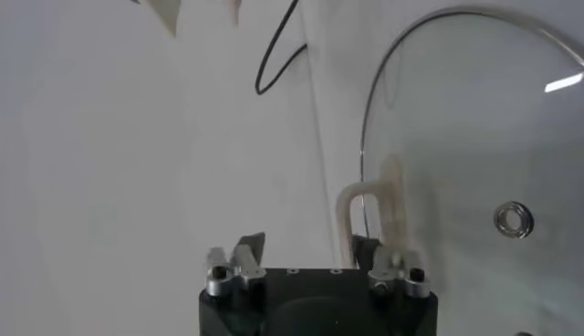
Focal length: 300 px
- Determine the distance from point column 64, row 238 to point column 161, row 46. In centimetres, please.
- 40.1 centimetres
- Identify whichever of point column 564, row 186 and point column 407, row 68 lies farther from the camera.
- Point column 407, row 68
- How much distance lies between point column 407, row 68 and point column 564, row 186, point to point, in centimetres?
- 14.9 centimetres
